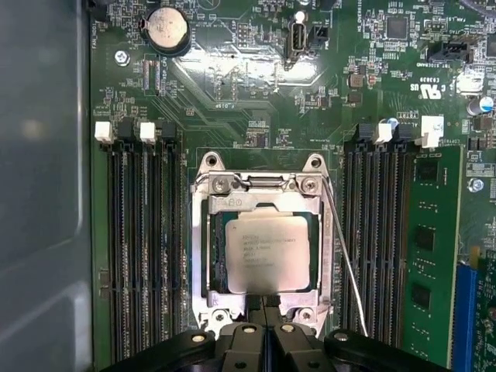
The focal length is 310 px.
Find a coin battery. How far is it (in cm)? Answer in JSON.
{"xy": [168, 29], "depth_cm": 15.2}
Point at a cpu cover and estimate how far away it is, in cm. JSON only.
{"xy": [263, 197], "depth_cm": 15.8}
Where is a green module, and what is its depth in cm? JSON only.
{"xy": [427, 256], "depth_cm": 15.2}
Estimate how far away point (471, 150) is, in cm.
17.2
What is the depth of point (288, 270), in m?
0.160
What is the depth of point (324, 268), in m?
0.167
